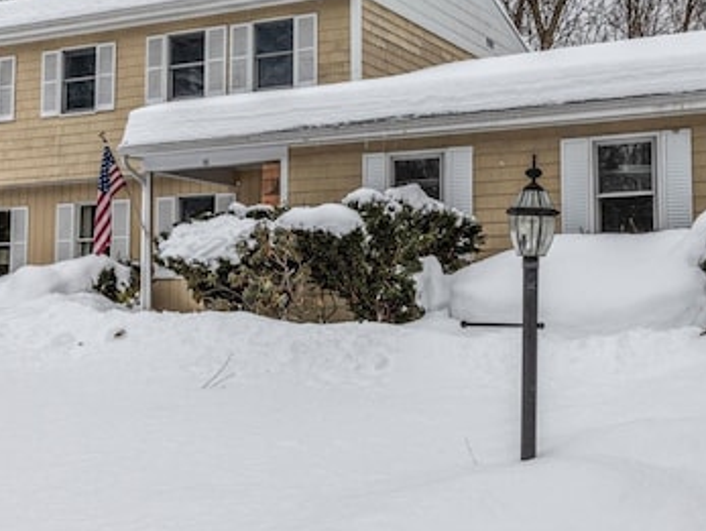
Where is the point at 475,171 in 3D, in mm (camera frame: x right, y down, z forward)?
(1563, -1198, 11811)

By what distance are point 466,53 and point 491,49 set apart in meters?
1.20

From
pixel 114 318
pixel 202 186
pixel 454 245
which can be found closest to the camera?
pixel 114 318

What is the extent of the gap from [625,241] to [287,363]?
14.4ft

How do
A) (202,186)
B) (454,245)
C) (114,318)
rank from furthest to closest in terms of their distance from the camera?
(202,186) → (454,245) → (114,318)

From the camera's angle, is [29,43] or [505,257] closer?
[505,257]

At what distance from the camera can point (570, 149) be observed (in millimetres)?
11273

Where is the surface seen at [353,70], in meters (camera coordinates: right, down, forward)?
(0.00, -3.07, 14.56)

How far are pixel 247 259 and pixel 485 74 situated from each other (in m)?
4.01

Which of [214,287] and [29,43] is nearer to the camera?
[214,287]

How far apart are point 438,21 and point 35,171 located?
7781 millimetres

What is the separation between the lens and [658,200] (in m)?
10.8

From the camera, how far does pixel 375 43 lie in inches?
593

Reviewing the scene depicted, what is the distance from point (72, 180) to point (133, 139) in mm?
3718

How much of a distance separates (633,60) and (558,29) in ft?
50.5

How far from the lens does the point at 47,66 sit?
1730 centimetres

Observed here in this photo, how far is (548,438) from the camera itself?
528 cm

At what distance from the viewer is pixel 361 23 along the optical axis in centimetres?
1474

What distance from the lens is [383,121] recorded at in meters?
11.9

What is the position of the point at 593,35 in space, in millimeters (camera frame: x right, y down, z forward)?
(6720, -6437, 25417)

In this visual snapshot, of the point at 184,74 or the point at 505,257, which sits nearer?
the point at 505,257

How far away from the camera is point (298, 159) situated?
12991 millimetres

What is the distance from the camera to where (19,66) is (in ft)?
57.9
